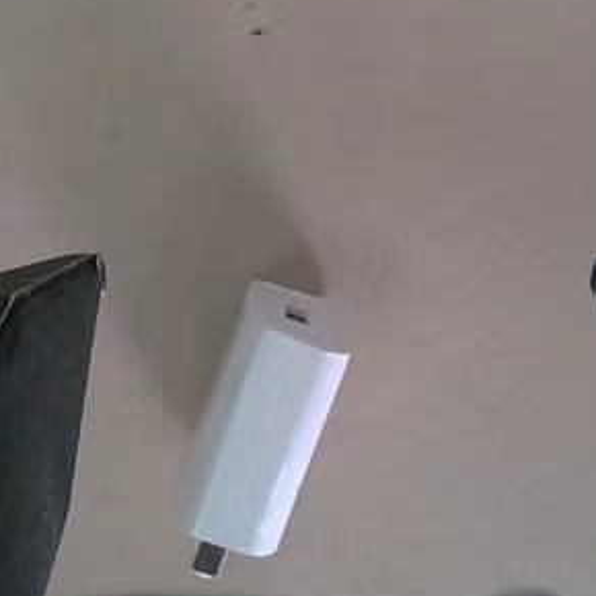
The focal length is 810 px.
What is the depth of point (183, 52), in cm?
19.1
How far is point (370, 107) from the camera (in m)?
0.20
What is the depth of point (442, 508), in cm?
19.8
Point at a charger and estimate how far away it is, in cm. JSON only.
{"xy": [264, 416], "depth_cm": 16.5}
